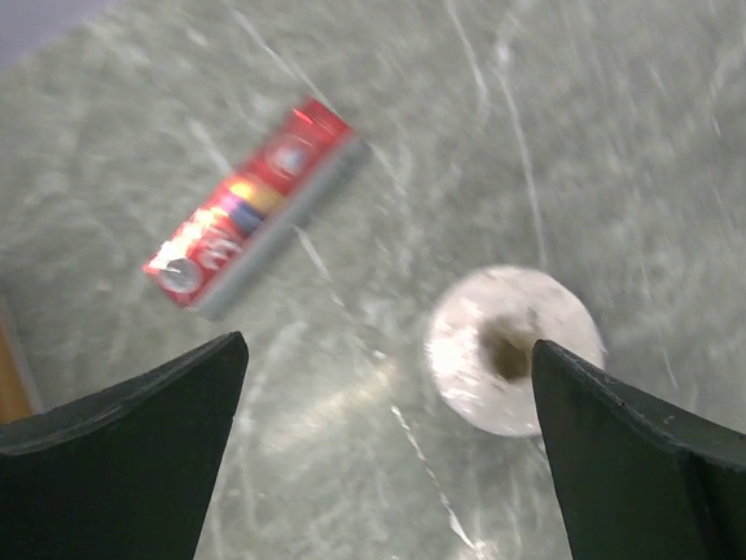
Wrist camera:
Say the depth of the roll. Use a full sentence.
Relative to the camera, the roll sits at a depth of 29.1 centimetres.
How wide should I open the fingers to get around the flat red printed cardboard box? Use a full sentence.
Measured across, the flat red printed cardboard box comes to 6.7 centimetres.
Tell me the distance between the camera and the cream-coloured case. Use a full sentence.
I can't answer that: there isn't a cream-coloured case in the photo.
